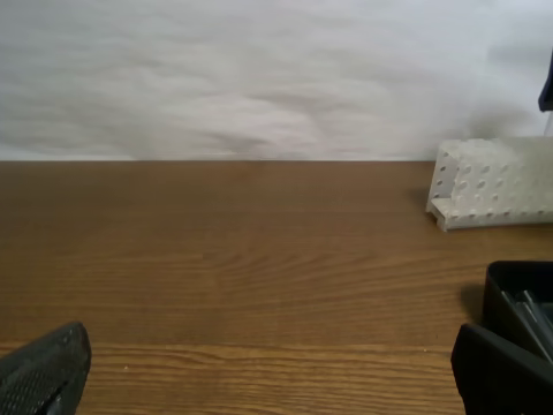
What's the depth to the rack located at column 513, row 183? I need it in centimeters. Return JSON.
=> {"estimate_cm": 43.0}
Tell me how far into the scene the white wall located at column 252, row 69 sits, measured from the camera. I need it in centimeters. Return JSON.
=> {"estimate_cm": 57.9}
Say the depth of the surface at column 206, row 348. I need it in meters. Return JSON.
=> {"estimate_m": 0.306}
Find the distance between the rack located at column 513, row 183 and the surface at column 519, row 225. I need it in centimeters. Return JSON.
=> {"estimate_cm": 6.6}
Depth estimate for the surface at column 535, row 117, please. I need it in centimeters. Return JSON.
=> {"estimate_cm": 59.7}
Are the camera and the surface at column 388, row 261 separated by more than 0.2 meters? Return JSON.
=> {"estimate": true}
